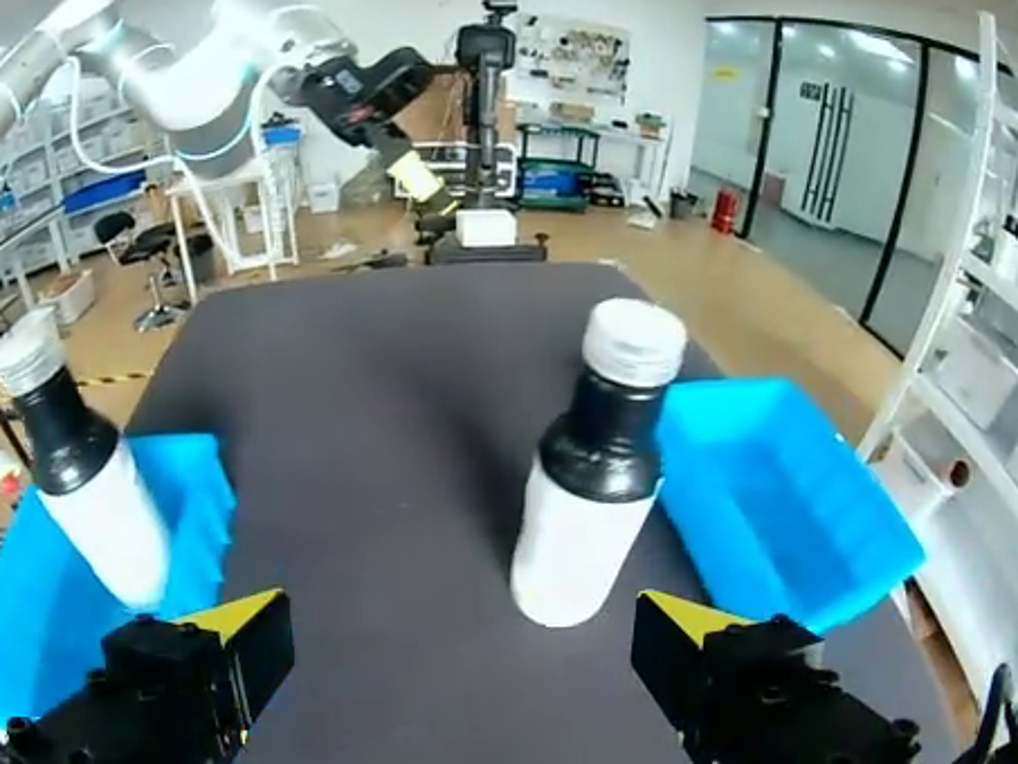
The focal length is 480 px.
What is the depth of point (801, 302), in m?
2.721
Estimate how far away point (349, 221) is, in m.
3.323
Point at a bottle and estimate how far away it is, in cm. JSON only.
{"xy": [592, 486], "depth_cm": 20.5}
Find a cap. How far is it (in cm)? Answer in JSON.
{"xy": [632, 347], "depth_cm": 17.0}
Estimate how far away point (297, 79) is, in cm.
33.3
